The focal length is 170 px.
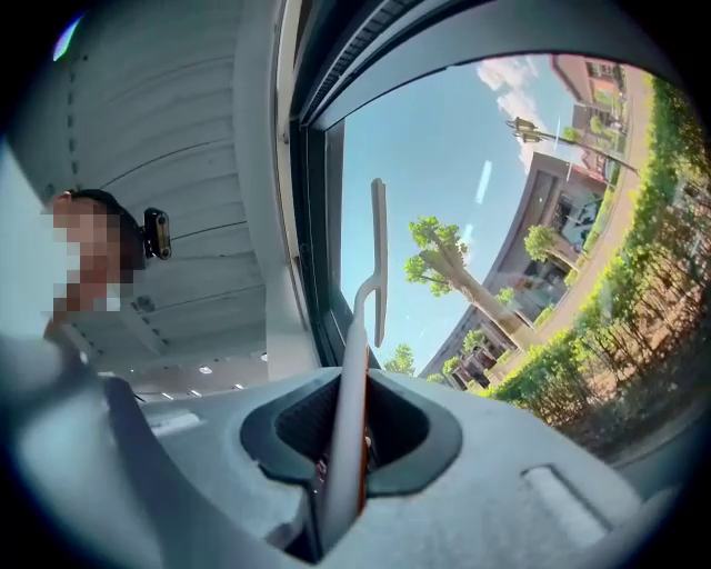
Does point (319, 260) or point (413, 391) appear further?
point (319, 260)

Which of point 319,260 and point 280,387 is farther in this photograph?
point 319,260

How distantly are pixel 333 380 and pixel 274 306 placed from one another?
98.1 centimetres

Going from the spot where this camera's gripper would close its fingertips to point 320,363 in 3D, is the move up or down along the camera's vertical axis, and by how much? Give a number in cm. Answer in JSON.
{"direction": "down", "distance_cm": 28.6}

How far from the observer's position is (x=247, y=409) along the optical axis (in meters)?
0.051

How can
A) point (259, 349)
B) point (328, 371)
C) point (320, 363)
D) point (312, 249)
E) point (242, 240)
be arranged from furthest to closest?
point (259, 349), point (242, 240), point (320, 363), point (312, 249), point (328, 371)

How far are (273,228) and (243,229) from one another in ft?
1.302

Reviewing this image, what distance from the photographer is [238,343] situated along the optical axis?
1.829 m

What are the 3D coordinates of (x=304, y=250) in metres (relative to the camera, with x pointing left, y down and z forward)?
(0.184, -0.126, 0.570)

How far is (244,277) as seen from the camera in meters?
1.540

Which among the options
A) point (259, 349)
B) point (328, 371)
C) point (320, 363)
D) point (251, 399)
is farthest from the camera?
point (259, 349)

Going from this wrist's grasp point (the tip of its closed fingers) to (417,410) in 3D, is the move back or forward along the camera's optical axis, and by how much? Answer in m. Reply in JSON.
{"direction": "back", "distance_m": 0.048}

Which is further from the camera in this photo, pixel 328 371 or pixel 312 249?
pixel 312 249

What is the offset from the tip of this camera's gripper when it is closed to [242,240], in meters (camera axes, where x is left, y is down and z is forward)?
(1.035, -0.471, 1.224)

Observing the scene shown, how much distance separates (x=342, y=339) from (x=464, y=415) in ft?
2.306

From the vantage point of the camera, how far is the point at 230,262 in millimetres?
1392

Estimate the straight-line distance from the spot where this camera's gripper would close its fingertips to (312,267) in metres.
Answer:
0.538

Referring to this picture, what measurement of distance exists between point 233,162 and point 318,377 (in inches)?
63.61

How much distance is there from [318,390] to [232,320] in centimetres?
229.4

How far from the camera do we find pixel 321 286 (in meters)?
0.708

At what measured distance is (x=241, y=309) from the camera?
5.689ft

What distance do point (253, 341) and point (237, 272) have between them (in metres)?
0.937

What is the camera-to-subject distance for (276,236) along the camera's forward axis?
119.5cm

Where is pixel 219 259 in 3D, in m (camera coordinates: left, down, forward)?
(1.309, -0.257, 1.326)

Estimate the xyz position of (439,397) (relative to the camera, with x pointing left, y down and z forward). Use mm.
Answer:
(-37, 50, 64)

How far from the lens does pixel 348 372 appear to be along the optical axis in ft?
0.310

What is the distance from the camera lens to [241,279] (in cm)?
153.5
